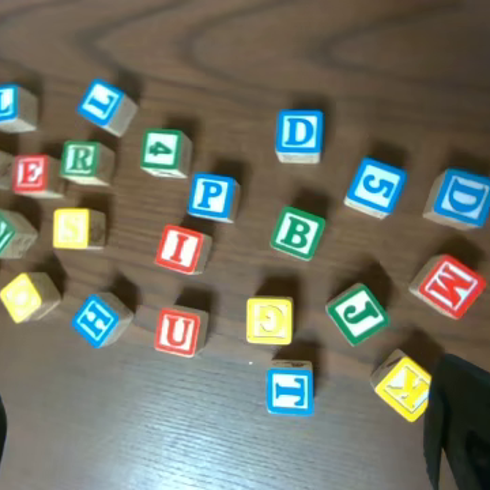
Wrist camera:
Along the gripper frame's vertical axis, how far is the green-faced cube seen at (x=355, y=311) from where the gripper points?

down 8.9 cm

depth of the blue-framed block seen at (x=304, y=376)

roughly 29.4 cm

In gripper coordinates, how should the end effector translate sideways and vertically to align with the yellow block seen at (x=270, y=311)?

right 4.6 cm and down 9.7 cm

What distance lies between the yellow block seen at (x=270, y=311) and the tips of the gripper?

roughly 21.4 cm

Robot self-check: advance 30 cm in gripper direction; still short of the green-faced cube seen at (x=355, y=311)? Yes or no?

no

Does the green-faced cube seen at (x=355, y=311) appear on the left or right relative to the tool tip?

right

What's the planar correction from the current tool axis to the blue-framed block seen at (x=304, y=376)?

right 6.8 cm and down 13.2 cm

